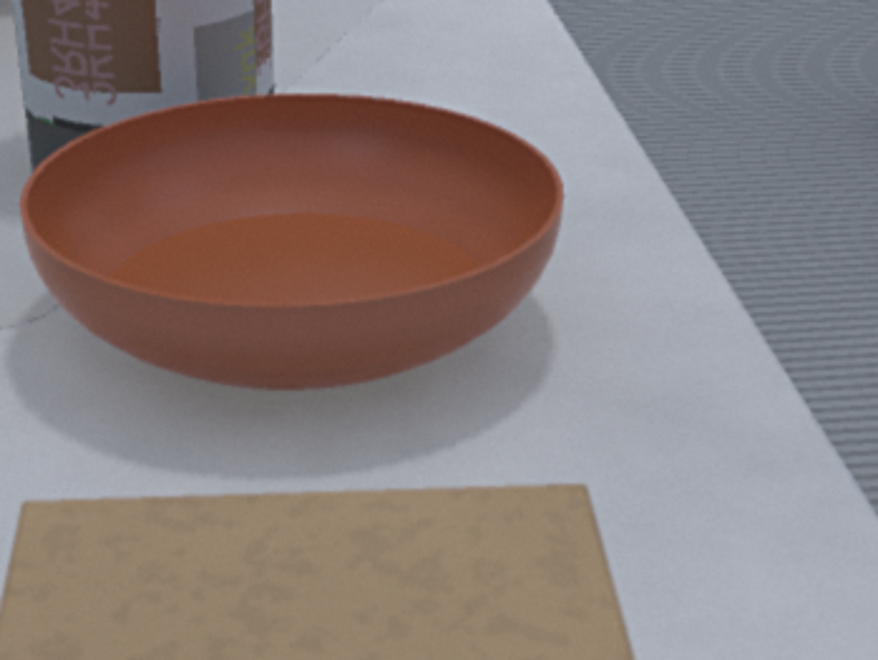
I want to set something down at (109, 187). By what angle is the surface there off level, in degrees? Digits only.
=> 64
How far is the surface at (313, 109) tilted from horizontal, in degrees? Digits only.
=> 85
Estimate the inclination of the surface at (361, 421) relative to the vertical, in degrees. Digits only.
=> 90
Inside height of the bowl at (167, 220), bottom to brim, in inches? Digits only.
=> 0.7
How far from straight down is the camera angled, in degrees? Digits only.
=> 63
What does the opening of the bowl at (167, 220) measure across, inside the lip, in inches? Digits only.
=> 3.2
